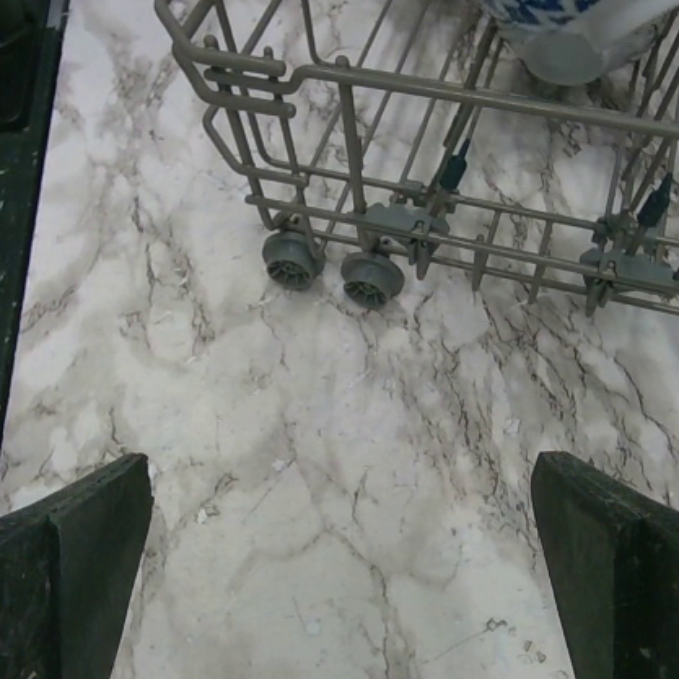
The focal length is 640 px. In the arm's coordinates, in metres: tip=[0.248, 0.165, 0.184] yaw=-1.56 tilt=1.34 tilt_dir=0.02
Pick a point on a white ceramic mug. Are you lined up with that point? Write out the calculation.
White ceramic mug: pixel (551, 39)
Going straight down, the gripper lands at: (367, 585)
Gap right in the picture ≈ 0.108 m
Gap up in the picture ≈ 0.273 m
Picture right, in the arm's axes = (cos(yaw), sin(yaw)) = (cos(-1.56), sin(-1.56)) = (0.011, -1.000)
Picture up, in the arm's axes = (-sin(yaw), cos(yaw)) = (1.000, 0.011)
Move = gap right × picture right + gap up × picture up = 0.108 × (0.011, -1.000) + 0.273 × (1.000, 0.011) = (0.274, -0.105) m
Target = tip + move = (0.248, 0.165) + (0.274, -0.105) = (0.522, 0.060) m
Length of the move = √(0.274² + (-0.105)²) = 0.293 m
Lined up (within 0.02 m)? 0.293 ≥ 0.02, so no
